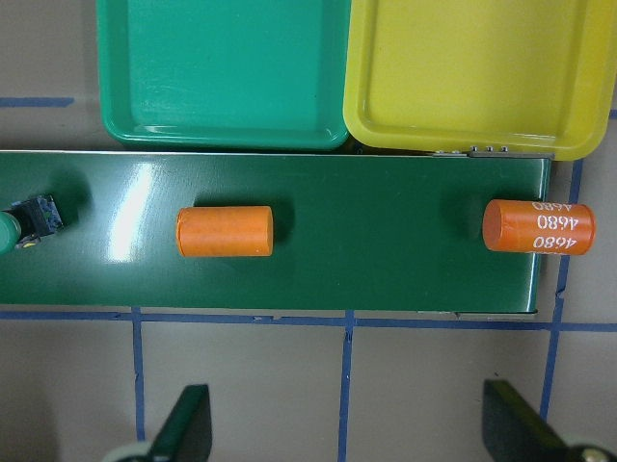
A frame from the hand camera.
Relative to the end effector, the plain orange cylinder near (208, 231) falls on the left.
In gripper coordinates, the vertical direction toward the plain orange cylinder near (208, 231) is up.
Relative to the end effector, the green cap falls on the left.
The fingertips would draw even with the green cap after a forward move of 22.2cm.
